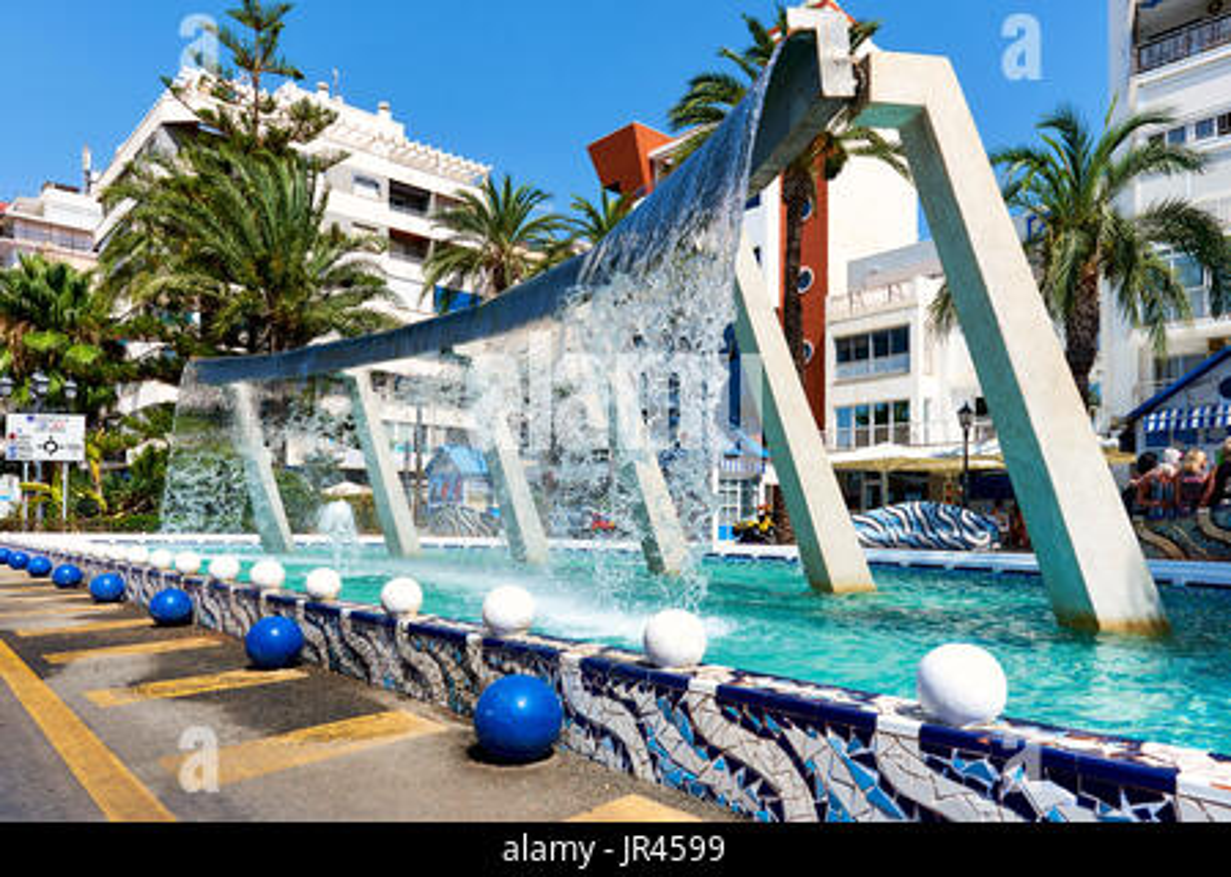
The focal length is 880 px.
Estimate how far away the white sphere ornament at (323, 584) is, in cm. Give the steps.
Edge pixels: (304, 584), (341, 584)
Real size: about 30.5 cm
Size in the image = 341 - 304 = 37 px
Distance = focal length * real size / size in the image = 880 * 30.5 / 37 = 725.4 cm
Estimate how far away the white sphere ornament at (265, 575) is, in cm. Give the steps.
Edge pixels: (249, 573), (285, 573)
Real size: about 34.6 cm
Size in the image = 285 - 249 = 36 px
Distance = focal length * real size / size in the image = 880 * 34.6 / 36 = 845.8 cm
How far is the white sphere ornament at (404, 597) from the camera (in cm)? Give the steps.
Edge pixels: (380, 597), (423, 597)
Real size: about 30.5 cm
Size in the image = 423 - 380 = 43 px
Distance = focal length * real size / size in the image = 880 * 30.5 / 43 = 624.2 cm
